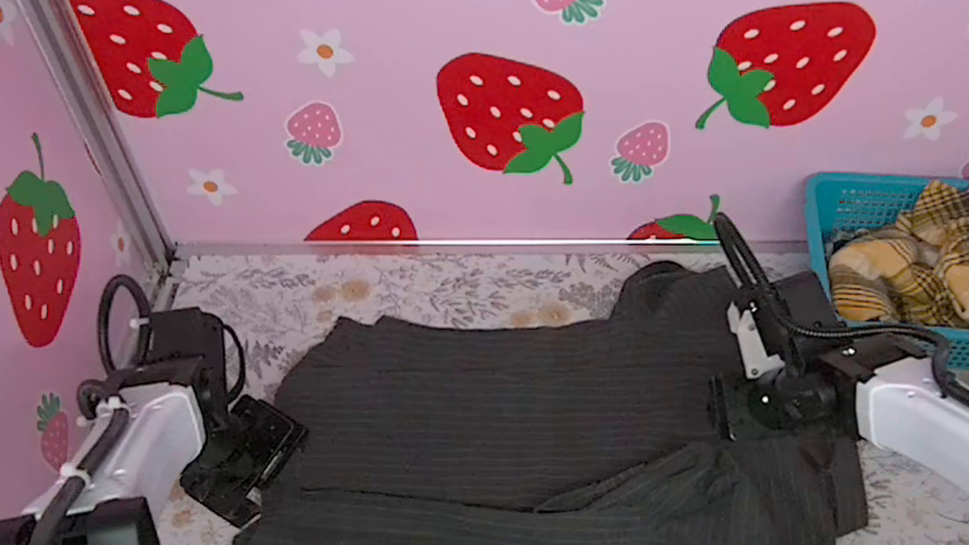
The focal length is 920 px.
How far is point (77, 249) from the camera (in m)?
1.08
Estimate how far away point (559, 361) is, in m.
1.11
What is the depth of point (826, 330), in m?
0.76
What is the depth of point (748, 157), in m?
1.16
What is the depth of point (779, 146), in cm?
114.4
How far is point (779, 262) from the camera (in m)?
1.23
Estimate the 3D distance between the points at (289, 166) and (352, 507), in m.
0.46
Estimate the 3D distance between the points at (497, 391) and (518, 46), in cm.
39.5
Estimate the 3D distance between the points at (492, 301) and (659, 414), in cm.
27.1
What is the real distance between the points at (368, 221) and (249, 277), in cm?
17.2
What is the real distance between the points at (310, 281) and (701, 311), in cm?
50.5
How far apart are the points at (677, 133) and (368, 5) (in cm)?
39.6
